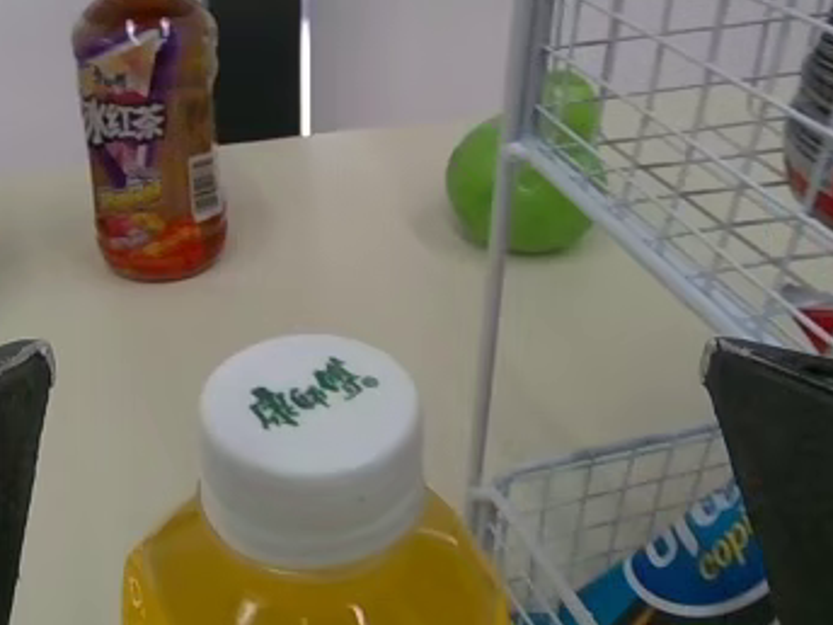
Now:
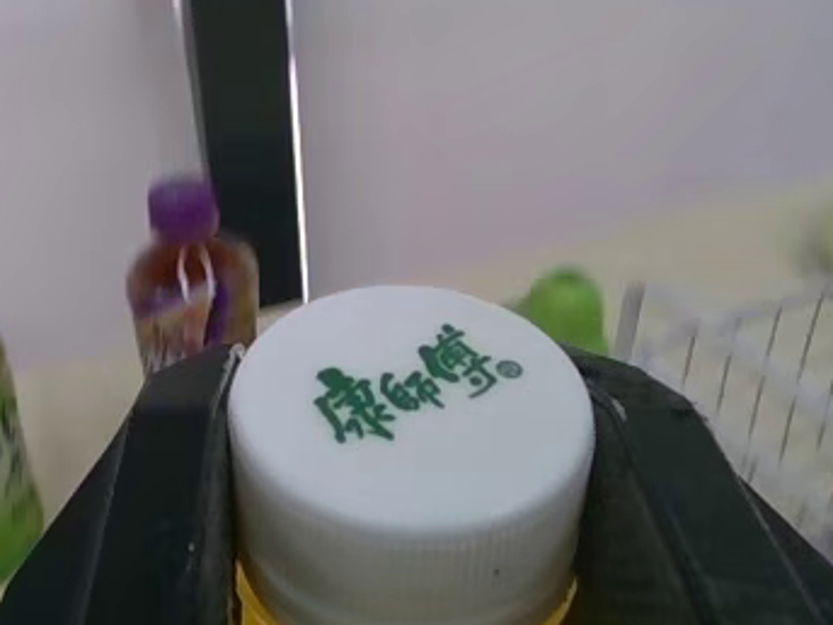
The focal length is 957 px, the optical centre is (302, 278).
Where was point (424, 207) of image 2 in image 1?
[439, 76]
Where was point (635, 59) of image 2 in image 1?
out of view
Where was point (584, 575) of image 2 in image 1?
on the gripper
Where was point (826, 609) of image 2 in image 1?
on the gripper
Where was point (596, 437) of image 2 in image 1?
on the gripper
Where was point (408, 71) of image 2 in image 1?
out of view
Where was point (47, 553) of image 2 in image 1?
on the gripper
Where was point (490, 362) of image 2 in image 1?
on the gripper
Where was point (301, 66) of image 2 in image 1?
out of view
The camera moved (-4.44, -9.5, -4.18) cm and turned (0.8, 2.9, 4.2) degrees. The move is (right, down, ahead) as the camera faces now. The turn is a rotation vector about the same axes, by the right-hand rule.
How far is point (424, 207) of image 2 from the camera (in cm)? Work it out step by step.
Same point in image 1: (439, 76)
Lens distortion: small
Corrected for the turn = (439, 76) rotated by (-0.8, -2.9, -4.2) degrees = (375, 83)
Parallax in y = 83 − 207 = -124 px
Pixels from centre = 83 − 278 = -195 px
Depth = (focal length × move down − pixels from centre × move ahead) ÷ parallax = (957 × (-9.5) − (-195) × (-4.18)) ÷ (-124) = (-9091.5 − 815.1) ÷ (-124) = -9906.6 ÷ (-124) = 79.9 cm
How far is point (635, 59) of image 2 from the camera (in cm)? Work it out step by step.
Same point in image 1: out of view, so can't triangulate
Depth by eye ≈ 77.7 cm
